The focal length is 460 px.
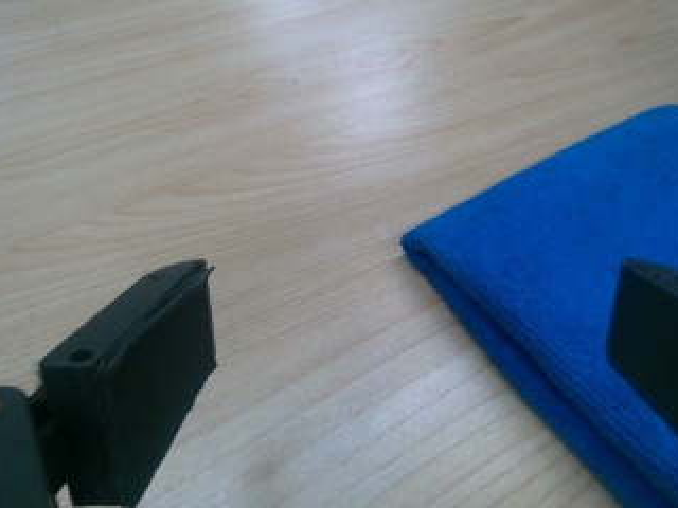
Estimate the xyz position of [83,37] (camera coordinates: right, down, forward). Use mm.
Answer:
(-151, -129, 278)

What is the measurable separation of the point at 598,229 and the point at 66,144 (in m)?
0.24

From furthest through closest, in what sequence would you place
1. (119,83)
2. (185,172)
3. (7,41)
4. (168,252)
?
(7,41), (119,83), (185,172), (168,252)

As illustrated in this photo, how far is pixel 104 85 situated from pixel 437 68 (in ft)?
0.60

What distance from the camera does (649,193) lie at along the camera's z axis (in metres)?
0.18

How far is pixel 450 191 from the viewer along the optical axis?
0.685ft

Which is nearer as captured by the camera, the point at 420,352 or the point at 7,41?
the point at 420,352

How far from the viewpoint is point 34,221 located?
0.20 m

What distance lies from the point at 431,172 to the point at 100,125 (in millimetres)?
163

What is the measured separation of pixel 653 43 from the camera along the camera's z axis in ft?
0.95

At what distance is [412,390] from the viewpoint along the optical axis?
0.15 metres

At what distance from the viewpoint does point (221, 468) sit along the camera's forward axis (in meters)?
0.14

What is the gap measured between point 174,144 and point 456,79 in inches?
6.22

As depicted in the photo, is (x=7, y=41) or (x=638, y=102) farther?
(x=7, y=41)

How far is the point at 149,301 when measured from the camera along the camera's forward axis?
77 mm

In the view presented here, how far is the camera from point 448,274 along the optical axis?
0.555 feet

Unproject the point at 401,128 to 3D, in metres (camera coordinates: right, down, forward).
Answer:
(0.032, -0.065, 0.235)
